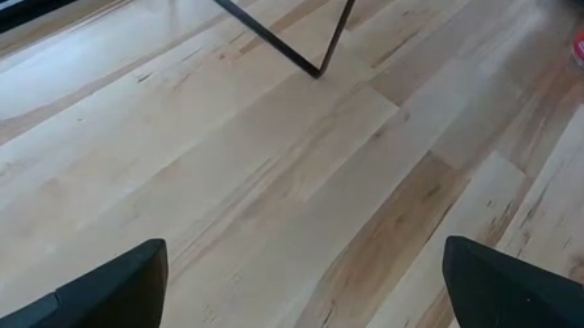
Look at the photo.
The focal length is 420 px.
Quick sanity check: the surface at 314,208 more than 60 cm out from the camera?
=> no
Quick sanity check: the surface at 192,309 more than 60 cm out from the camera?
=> no
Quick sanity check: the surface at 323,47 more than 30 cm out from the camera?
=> yes
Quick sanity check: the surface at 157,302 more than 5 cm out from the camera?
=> yes
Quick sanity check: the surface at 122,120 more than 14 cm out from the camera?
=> yes
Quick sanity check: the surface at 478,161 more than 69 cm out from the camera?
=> no
